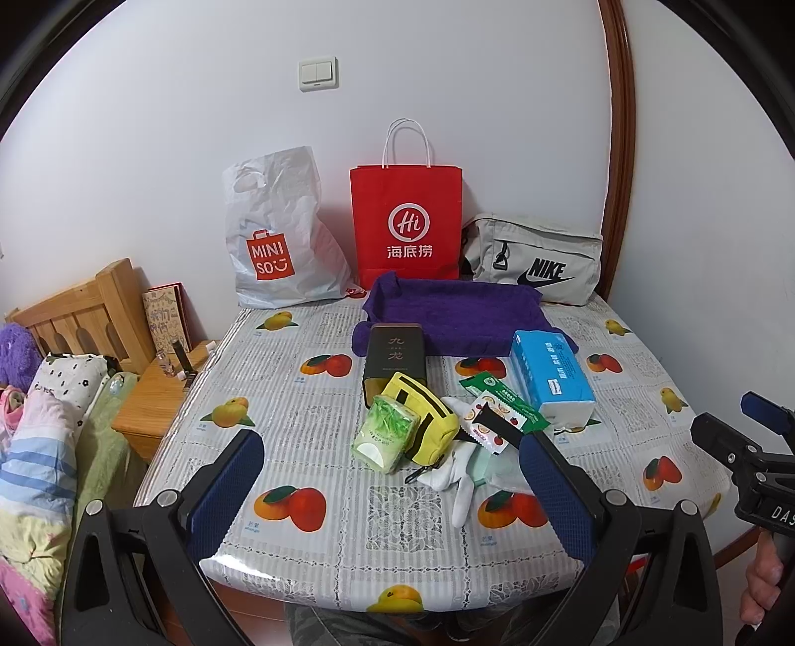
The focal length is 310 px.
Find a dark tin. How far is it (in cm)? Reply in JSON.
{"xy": [395, 356], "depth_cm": 40.1}
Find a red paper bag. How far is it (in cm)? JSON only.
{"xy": [405, 224], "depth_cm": 59.8}
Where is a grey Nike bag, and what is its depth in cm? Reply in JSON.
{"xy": [534, 266], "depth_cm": 60.6}
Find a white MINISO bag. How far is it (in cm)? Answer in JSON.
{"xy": [276, 239], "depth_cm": 51.1}
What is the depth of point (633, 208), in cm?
60.1
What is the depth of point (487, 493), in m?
0.302
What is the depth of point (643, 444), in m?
0.318
